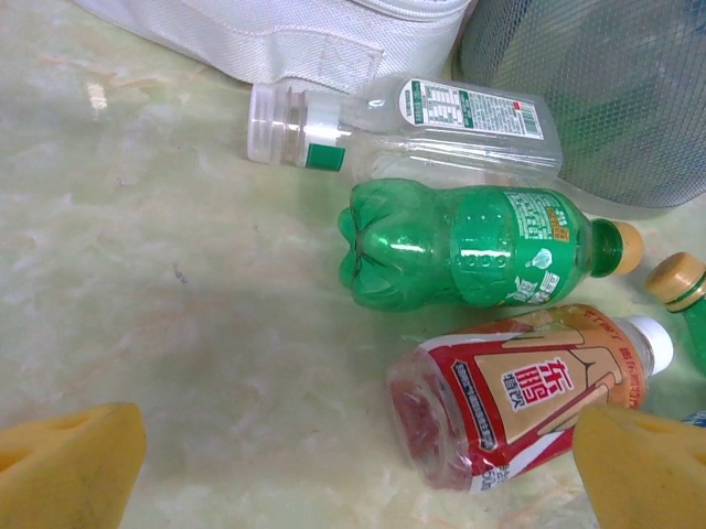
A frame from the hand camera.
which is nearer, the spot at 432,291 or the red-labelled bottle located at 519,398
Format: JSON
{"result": "red-labelled bottle located at 519,398"}
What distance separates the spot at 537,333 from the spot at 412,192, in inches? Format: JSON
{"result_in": 3.1}
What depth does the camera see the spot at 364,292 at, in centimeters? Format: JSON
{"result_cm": 19.0}
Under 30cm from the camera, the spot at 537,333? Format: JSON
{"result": true}
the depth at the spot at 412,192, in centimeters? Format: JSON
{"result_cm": 19.1}
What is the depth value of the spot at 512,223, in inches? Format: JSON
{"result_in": 7.5}
